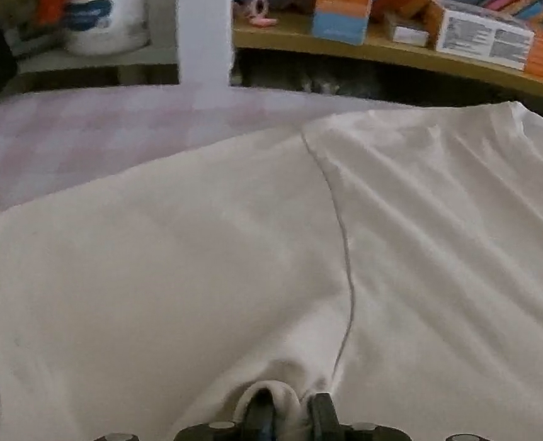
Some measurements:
Operator: How far into the scene is the bookshelf at x=422, y=53, counting from the camera?
Robot: 35.5 centimetres
Operator: Determine whether the spot at pixel x=29, y=202 is positioned at a distance of less than 14 centimetres from the camera.
Robot: no
Operator: In this image, is the spot at pixel x=52, y=153 over 51 centimetres away from the camera?
Robot: no
Operator: What is the depth value of the spot at pixel x=72, y=120?
Robot: 31.9 centimetres
Operator: Which is at less depth: the spot at pixel x=485, y=343 or the spot at pixel x=466, y=87?
Robot: the spot at pixel x=485, y=343
Operator: distance camera the spot at pixel x=361, y=350
Robot: 16.7 centimetres
